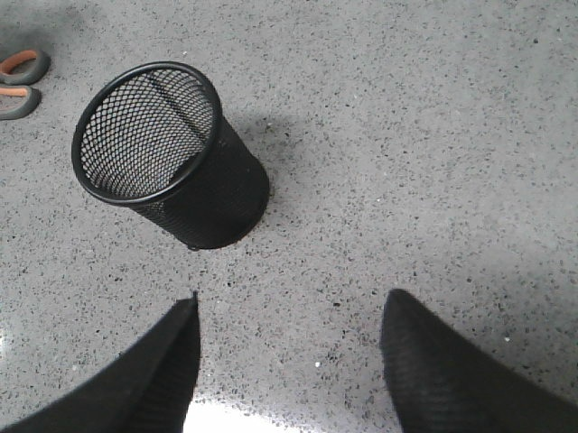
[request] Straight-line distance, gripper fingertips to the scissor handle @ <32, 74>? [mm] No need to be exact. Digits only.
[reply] 418
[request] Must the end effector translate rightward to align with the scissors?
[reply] nope
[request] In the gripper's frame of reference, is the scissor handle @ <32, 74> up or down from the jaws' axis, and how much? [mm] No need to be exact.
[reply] up by 41
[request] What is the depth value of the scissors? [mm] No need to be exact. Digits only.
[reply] 424
